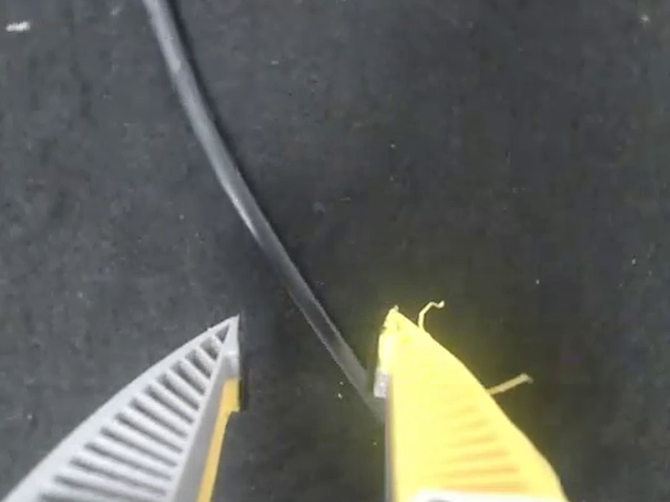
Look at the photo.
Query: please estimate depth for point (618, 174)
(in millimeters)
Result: Depth: 148 millimetres.
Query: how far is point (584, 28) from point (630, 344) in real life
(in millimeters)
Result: Approximately 81 millimetres.
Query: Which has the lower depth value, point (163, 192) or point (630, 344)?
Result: Point (163, 192) sits closer.
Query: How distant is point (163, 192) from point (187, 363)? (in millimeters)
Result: Somewhere around 42 millimetres.
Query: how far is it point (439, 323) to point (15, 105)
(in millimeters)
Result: They're about 109 millimetres apart.
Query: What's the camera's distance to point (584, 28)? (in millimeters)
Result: It's roughly 141 millimetres from the lens.
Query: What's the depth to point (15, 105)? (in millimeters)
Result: Roughly 119 millimetres from the viewpoint.
